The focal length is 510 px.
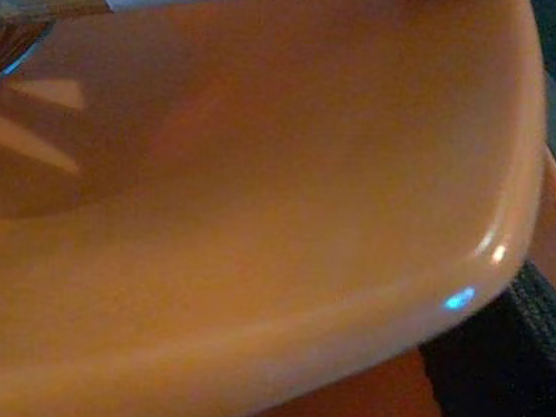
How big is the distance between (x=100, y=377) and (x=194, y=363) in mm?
10

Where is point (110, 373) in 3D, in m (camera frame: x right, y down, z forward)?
(-0.018, 0.018, 0.055)

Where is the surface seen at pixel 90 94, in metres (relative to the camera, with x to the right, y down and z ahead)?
(-0.049, -0.029, 0.128)

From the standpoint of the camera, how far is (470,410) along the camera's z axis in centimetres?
7.6

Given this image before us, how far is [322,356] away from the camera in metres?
0.057

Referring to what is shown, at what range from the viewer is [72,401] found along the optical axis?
0.054 meters

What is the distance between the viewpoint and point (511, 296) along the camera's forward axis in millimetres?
70

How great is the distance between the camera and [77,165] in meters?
0.120

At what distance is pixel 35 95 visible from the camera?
0.125m

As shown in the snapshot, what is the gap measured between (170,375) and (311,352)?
0.015 m

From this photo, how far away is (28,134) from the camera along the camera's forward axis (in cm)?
12.1

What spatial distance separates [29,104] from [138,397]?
97 millimetres

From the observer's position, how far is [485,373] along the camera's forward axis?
7.4 centimetres

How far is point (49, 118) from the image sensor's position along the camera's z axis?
0.407 feet

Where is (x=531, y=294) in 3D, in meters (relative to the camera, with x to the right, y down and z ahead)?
(0.034, 0.012, 0.071)
